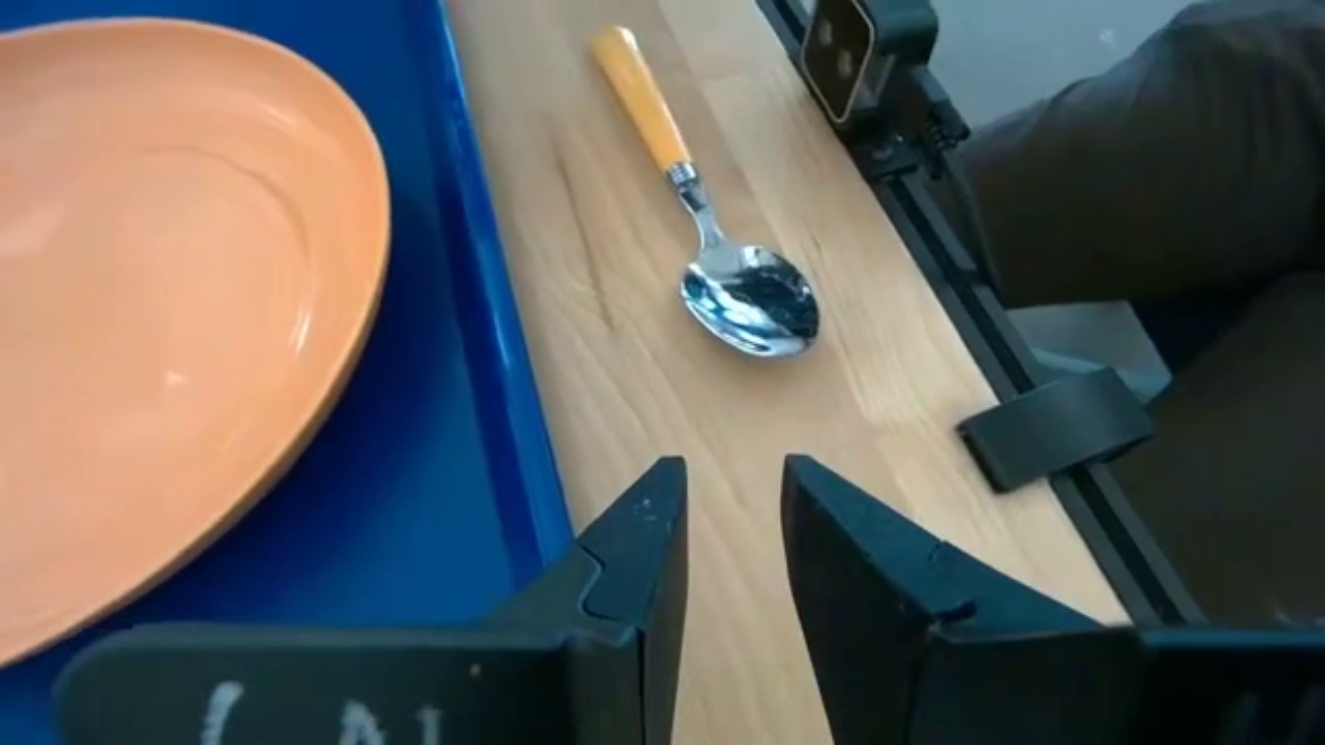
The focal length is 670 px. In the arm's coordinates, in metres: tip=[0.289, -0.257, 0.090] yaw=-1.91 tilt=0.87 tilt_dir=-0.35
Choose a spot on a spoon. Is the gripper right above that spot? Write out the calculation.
Spoon: at (748, 296)
Spot straight below the gripper: (697, 623)
Gap right in the image ~ 0.020 m
Gap up in the image ~ 0.110 m
Image right, in the arm's axes = (cos(yaw), sin(yaw)) = (cos(-1.91), sin(-1.91)) = (-0.333, -0.943)
Image up, in the arm's axes = (-sin(yaw), cos(yaw)) = (0.943, -0.333)
Move = gap right * image right + gap up * image up = 0.020 * (-0.333, -0.943) + 0.110 * (0.943, -0.333) = (0.097, -0.055) m
Goal = tip + move = (0.289, -0.257) + (0.097, -0.055) = (0.386, -0.312) m
Length of the move = sqrt(0.097**2 + (-0.055)**2) = 0.112 m
Lined up (within 0.02 m)? 0.112 >= 0.02, so no
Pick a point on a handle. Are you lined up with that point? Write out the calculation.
Handle: at (617, 54)
Spot straight below the gripper: (697, 623)
Gap right in the image ~ -0.033 m
Gap up in the image ~ 0.245 m
Image right, in the arm's axes = (cos(yaw), sin(yaw)) = (cos(-1.91), sin(-1.91)) = (-0.333, -0.943)
Image up, in the arm's axes = (-sin(yaw), cos(yaw)) = (0.943, -0.333)
Move = gap right * image right + gap up * image up = -0.033 * (-0.333, -0.943) + 0.245 * (0.943, -0.333) = (0.242, -0.050) m
Goal = tip + move = (0.289, -0.257) + (0.242, -0.050) = (0.531, -0.307) m
Length of the move = sqrt(0.242**2 + (-0.050)**2) = 0.247 m
Lined up (within 0.02 m)? 0.247 >= 0.02, so no
